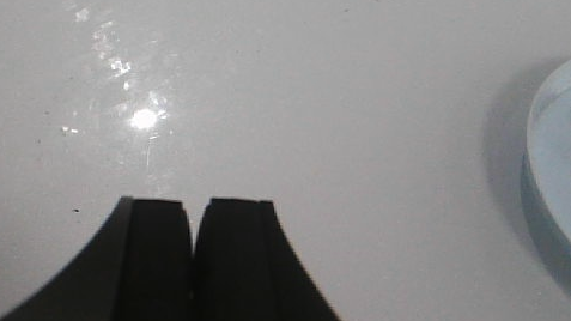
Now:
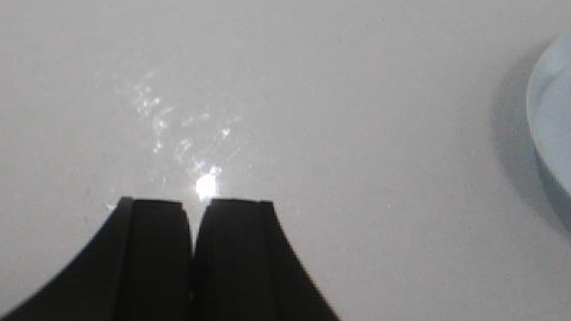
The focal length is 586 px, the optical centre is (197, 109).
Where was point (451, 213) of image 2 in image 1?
[428, 215]
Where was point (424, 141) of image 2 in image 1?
[414, 135]
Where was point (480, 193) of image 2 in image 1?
[461, 200]
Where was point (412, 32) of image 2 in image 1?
[423, 17]
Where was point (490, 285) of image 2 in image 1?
[453, 296]
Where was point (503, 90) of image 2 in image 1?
[503, 98]
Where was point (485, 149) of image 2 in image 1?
[474, 155]
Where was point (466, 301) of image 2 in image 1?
[426, 307]
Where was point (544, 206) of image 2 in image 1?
[521, 226]
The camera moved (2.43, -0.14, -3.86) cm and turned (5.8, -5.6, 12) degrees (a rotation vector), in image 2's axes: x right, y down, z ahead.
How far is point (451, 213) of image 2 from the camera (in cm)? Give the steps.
Same point in image 1: (428, 215)
Lens distortion: small
Without the rotation = (428, 215) rotated by (-5.8, 5.6, -12) degrees = (527, 223)
Disparity in x = 527 − 451 = 76 px
Pixels from centre = 527 − 197 = 330 px
Depth = (focal length × move right − pixels from centre × move ahead) ÷ disparity = (586 × 2.43 − 330 × (-3.86)) ÷ 76 = (1423.98 − (-1273.8)) ÷ 76 = 2697.78 ÷ 76 = 35.5 cm
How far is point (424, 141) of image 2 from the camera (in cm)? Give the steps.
Same point in image 1: (414, 135)
Lens distortion: small
Without the rotation = (414, 135) rotated by (-5.8, 5.6, -12) degrees = (490, 143)
Disparity in x = 490 − 424 = 66 px
Pixels from centre = 490 − 197 = 293 px
Depth = (focal length × move right − pixels from centre × move ahead) ÷ disparity = (586 × 2.43 − 293 × (-3.86)) ÷ 66 = (1423.98 − (-1130.98)) ÷ 66 = 2554.96 ÷ 66 = 38.7 cm
